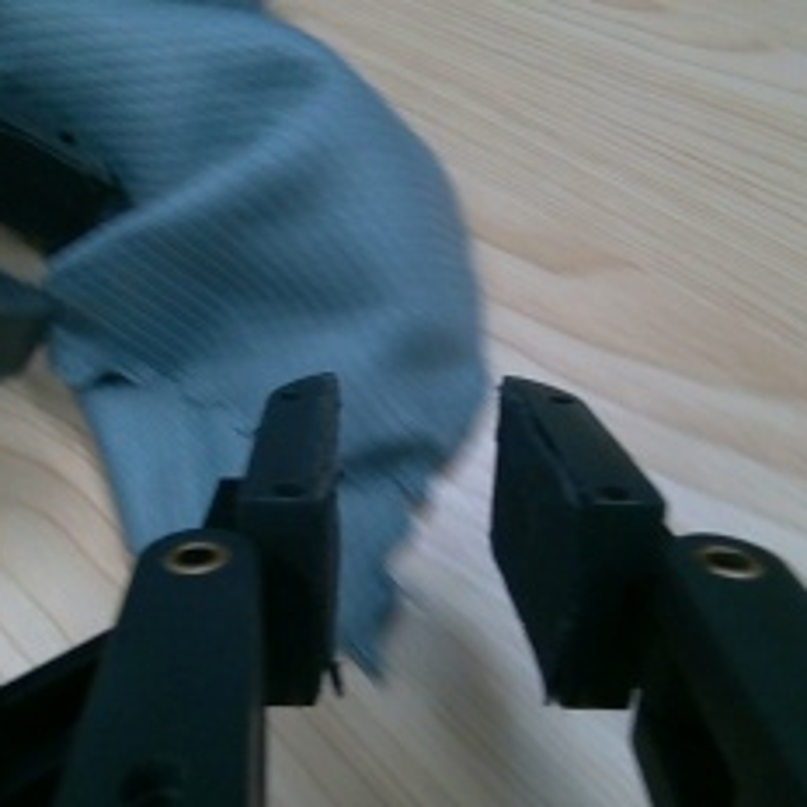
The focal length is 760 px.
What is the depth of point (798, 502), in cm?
13.3
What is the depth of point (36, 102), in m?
0.152
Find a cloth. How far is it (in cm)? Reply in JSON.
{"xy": [266, 210], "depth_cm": 14.1}
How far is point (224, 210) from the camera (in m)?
0.139
